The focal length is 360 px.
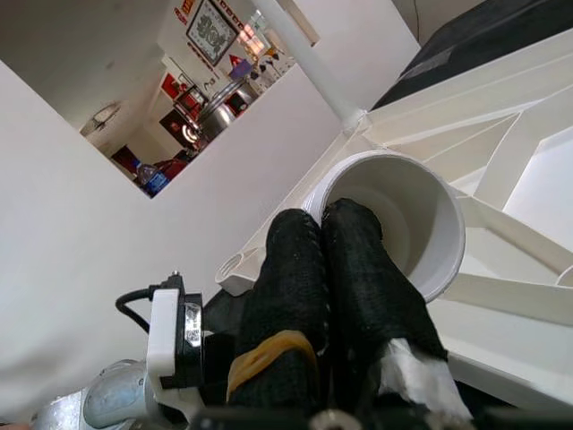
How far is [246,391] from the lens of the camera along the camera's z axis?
66mm

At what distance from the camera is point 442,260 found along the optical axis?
100 mm

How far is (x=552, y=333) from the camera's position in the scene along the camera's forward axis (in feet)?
0.533

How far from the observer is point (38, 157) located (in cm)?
88.5

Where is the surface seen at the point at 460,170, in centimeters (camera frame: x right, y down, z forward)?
(15.6, -3.8, 32.3)

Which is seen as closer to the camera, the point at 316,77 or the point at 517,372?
the point at 517,372

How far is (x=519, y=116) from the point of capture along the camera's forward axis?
11.53 inches

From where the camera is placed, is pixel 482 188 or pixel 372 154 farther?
pixel 482 188

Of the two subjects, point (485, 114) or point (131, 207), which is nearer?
point (485, 114)

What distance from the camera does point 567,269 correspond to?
0.645 feet

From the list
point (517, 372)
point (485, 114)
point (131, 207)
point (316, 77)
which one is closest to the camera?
point (517, 372)

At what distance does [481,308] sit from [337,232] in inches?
6.34

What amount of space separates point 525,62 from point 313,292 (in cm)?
36.6

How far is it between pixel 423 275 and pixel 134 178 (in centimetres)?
102.7

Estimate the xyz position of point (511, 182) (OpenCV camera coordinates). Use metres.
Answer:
(0.168, -0.023, 0.269)

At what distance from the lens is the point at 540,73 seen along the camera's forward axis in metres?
0.317

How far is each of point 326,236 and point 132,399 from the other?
0.797 ft

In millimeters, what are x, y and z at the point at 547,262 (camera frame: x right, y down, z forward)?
(151, 28, 209)

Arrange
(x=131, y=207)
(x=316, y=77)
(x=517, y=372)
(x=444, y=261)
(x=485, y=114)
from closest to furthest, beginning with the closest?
(x=444, y=261) → (x=517, y=372) → (x=485, y=114) → (x=316, y=77) → (x=131, y=207)

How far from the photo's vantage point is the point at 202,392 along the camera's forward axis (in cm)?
24.9

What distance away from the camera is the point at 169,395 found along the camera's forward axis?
23.1 cm

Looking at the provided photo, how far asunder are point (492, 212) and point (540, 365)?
0.117 meters

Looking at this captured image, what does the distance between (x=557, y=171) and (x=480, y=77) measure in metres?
0.157
